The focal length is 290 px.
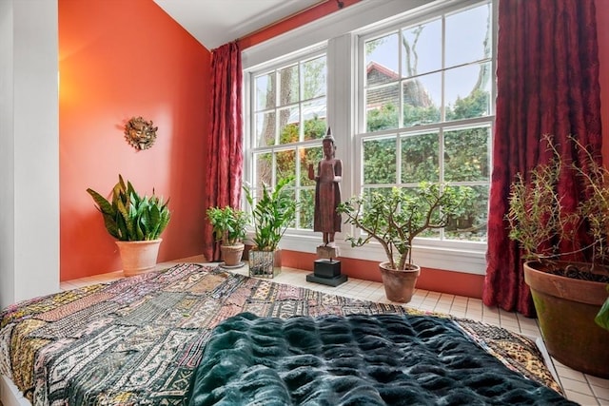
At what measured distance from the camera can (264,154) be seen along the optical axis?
3.10 metres

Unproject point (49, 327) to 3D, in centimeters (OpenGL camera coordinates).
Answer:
(-102, -50, -115)

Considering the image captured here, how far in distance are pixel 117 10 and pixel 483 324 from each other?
3618 millimetres

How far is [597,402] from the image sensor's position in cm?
98

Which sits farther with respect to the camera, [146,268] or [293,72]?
[293,72]

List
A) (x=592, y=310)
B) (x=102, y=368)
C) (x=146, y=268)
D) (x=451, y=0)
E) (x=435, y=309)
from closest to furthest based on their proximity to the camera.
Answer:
(x=102, y=368) → (x=592, y=310) → (x=435, y=309) → (x=451, y=0) → (x=146, y=268)

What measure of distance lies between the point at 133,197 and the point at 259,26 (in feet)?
6.63

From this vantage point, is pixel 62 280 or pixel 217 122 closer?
pixel 62 280

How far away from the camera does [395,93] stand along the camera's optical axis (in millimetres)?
2281

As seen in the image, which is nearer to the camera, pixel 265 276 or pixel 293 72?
pixel 265 276

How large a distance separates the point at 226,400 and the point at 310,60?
279 cm

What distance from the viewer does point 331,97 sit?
2.49 metres

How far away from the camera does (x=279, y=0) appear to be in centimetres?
257

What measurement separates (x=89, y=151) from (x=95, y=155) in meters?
0.05

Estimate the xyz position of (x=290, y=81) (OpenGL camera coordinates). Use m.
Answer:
(-0.14, 1.23, -2.92)

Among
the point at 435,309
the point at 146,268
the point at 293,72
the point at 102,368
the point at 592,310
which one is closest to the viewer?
the point at 102,368

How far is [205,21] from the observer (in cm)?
294

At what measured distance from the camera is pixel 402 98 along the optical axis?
2.25m

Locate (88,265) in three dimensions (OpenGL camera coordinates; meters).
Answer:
(-1.84, -0.54, -2.46)

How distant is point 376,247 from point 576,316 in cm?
120

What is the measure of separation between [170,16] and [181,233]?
2.25 meters

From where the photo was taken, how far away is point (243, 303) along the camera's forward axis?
4.83 ft

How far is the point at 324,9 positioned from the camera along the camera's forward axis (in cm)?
247
